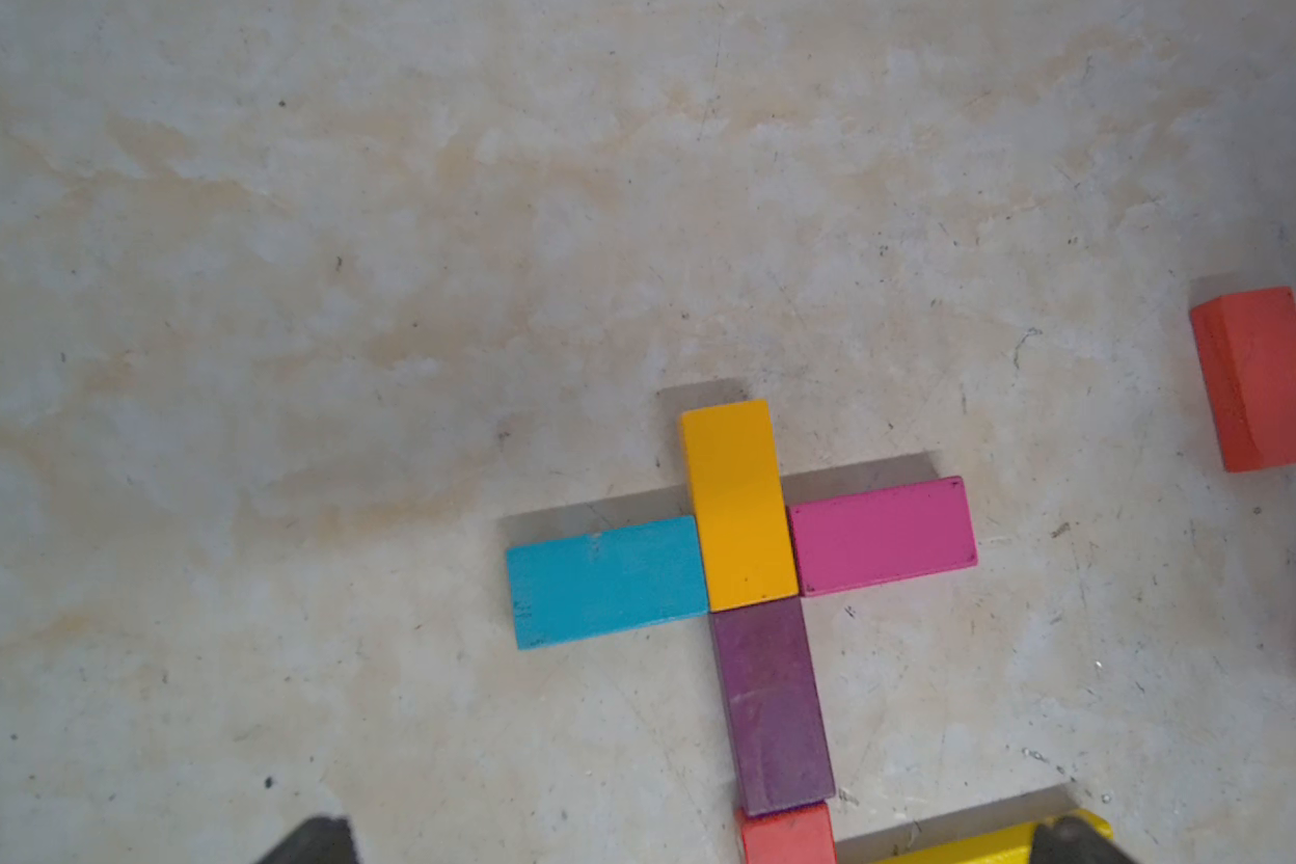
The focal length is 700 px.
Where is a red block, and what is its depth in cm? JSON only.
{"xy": [1267, 413], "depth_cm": 24.1}
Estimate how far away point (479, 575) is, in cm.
22.3
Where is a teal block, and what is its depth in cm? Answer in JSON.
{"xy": [602, 582], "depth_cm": 21.3}
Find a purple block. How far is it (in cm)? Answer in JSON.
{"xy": [755, 633], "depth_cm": 21.7}
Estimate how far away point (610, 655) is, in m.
0.224
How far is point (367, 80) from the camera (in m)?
0.238
